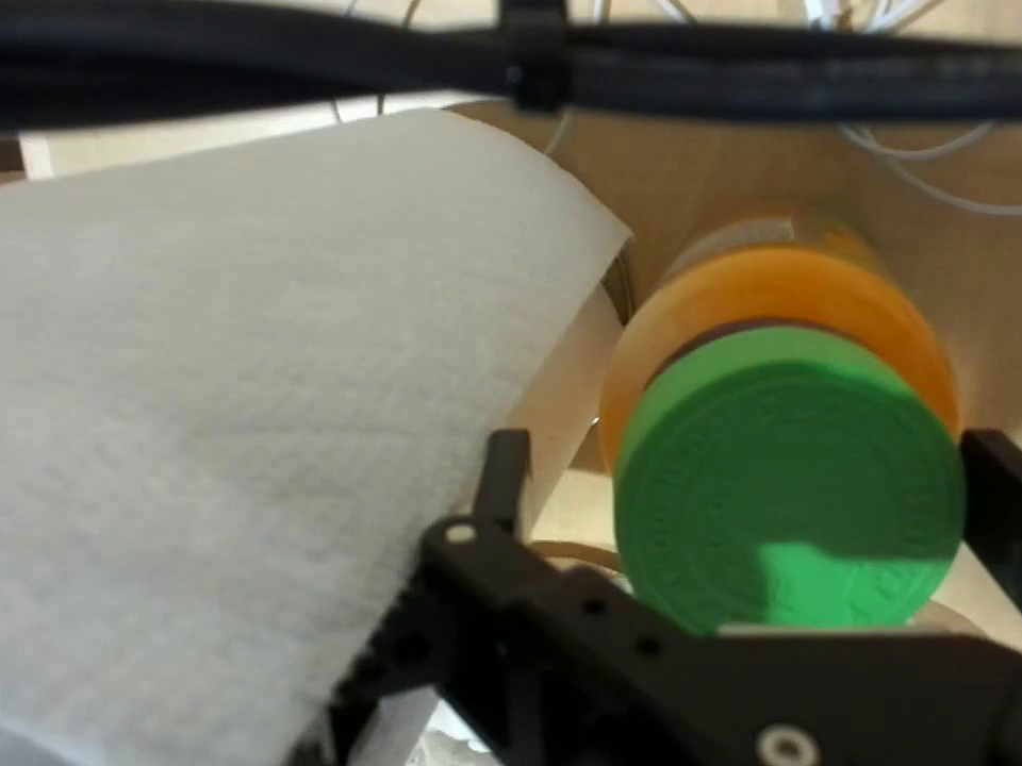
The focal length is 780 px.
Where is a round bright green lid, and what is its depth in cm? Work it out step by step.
Position in the image: (791, 475)
Opposite edges: (615, 484), (961, 471)
Apparent span = √((961 - 615)² + (484 - 471)²) = 346 px
Physical span ≈ 6.5 cm
Depth = focal length · physical span / apparent span = 780 · 6.5 / 346 = 14.7 cm
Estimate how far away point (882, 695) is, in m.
0.09
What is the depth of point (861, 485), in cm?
14.7
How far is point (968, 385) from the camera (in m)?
0.33
